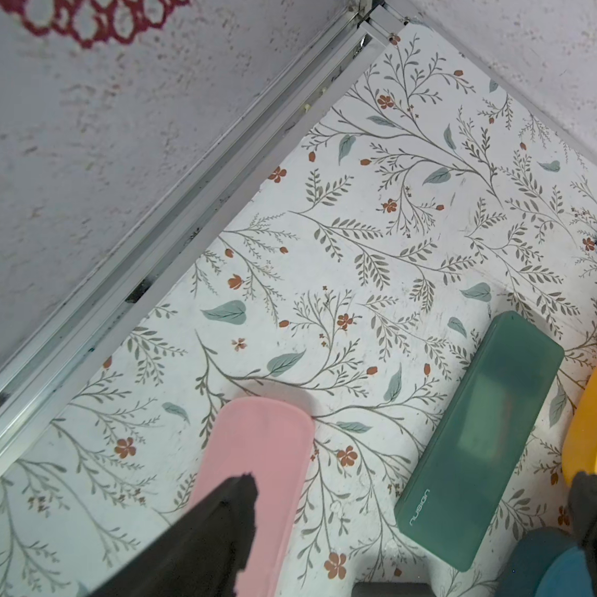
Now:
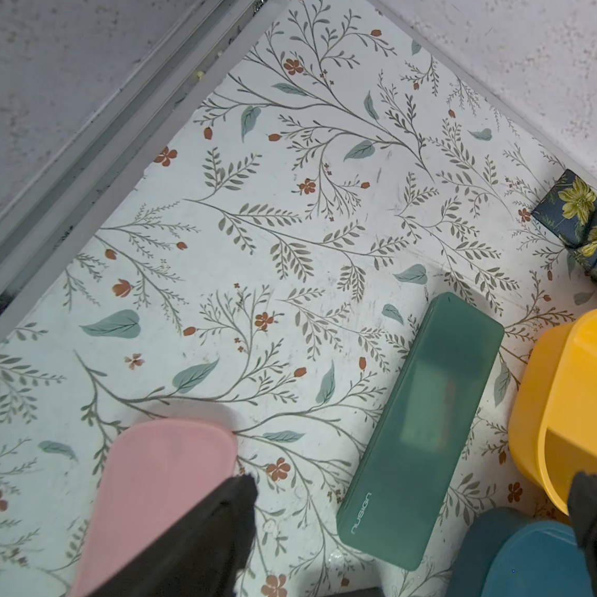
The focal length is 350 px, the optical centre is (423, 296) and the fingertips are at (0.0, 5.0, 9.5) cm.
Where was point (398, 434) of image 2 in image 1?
[456, 440]
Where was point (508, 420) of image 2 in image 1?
[562, 442]
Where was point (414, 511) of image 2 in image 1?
[467, 515]
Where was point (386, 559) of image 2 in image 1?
[439, 555]
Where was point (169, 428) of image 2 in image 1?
[261, 406]
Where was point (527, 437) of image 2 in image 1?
[583, 463]
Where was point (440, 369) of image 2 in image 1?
[499, 383]
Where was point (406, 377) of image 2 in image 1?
[466, 387]
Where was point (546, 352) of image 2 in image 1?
out of view
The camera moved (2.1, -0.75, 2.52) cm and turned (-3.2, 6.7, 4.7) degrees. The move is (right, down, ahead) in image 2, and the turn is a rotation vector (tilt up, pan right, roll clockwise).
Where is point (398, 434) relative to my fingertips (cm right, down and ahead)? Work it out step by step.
In image 1: (456, 440)
Lens distortion: small
Corrected for the turn = (456, 440) rotated by (3.2, -6.7, -4.7) degrees = (425, 415)
Disparity in x = 425 - 398 = 27 px
Pixels from centre = 425 - 423 = 2 px
Depth = (focal length * move right - pixels from centre * move ahead) / disparity = (350 * 2.1 - 2 * 2.52) / 27 = (735 - 5.04) / 27 = 729.96 / 27 = 27.0 cm
Right of the camera ≈ -2.0 cm
Down from the camera ≈ 9.9 cm
Offset = (right, down, depth) - fingertips = (-2.0, 9.9, 27.0) - (0.0, 5.0, 9.5) = (-2.0, 4.9, 17.5) cm
Would the fingertips close on that exact spot? no
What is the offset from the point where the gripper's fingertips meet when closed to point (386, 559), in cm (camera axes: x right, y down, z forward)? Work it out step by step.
In image 1: (439, 555)
Lens distortion: small
Corrected for the turn = (439, 555) rotated by (3.2, -6.7, -4.7) degrees = (418, 525)
Disparity in y = 525 - 559 = -34 px
Pixels from centre = 525 - 296 = 229 px
Depth = (focal length * move down - pixels from centre * move ahead) / disparity = (350 * (-0.75) - 229 * 2.52) / (-34) = (-262.5 - 577.08) / (-34) = -839.58 / (-34) = 24.7 cm
Right of the camera ≈ -2.6 cm
Down from the camera ≈ 17.4 cm
Offset = (right, down, depth) - fingertips = (-2.6, 17.4, 24.7) - (0.0, 5.0, 9.5) = (-2.6, 12.4, 15.2) cm
Would the fingertips close on that exact spot? no
